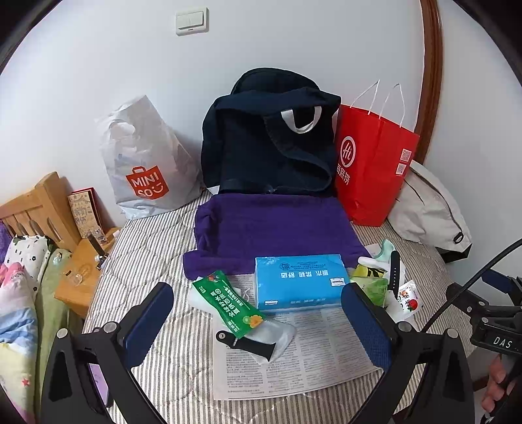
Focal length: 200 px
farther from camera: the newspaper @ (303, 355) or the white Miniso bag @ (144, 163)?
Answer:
the white Miniso bag
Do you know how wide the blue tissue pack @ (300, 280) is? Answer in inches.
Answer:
3.5 in
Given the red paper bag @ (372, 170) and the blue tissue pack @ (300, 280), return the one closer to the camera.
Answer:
the blue tissue pack
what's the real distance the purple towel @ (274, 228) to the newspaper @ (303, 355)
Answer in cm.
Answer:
28.7 cm
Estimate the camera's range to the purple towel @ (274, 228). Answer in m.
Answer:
0.466 m
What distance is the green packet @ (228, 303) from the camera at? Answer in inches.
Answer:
11.6 in
